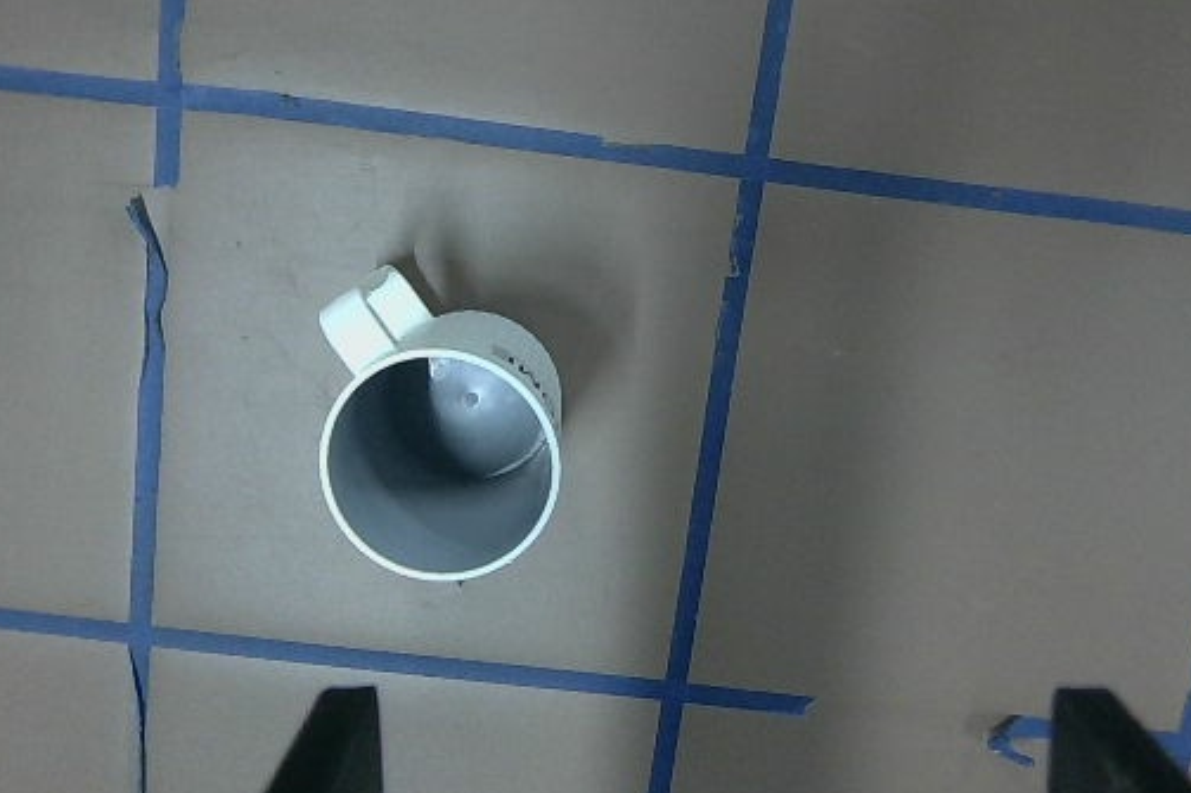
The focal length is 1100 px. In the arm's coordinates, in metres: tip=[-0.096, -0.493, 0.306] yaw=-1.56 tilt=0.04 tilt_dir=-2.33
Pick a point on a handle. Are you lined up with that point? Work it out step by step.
Handle: at (372, 313)
Spot straight below the gripper: (633, 351)
Gap right in the image: about -0.103 m
Gap up in the image: about 0.024 m
Image right, in the arm's axes = (cos(yaw), sin(yaw)) = (cos(-1.56), sin(-1.56)) = (0.011, -1.000)
Image up, in the arm's axes = (-sin(yaw), cos(yaw)) = (1.000, 0.011)
Move = gap right * image right + gap up * image up = -0.103 * (0.011, -1.000) + 0.024 * (1.000, 0.011) = (0.023, 0.103) m
New position = tip + move = (-0.096, -0.493) + (0.023, 0.103) = (-0.073, -0.390) m
Distance to move = sqrt(0.023^2 + 0.103^2) = 0.106 m
Lined up (within 0.02 m)? 0.106 >= 0.02, so no
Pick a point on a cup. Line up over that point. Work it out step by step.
Cup: at (443, 472)
Spot straight below the gripper: (633, 351)
Gap right in the image: about -0.084 m
Gap up in the image: about -0.050 m
Image right, in the arm's axes = (cos(yaw), sin(yaw)) = (cos(-1.56), sin(-1.56)) = (0.011, -1.000)
Image up, in the arm's axes = (-sin(yaw), cos(yaw)) = (1.000, 0.011)
Move = gap right * image right + gap up * image up = -0.084 * (0.011, -1.000) + (-0.050) * (1.000, 0.011) = (-0.051, 0.083) m
New position = tip + move = (-0.096, -0.493) + (-0.051, 0.083) = (-0.147, -0.410) m
Distance to move = sqrt((-0.051)^2 + 0.083^2) = 0.097 m
Already lined up (within 0.02 m)? 0.097 >= 0.02, so no
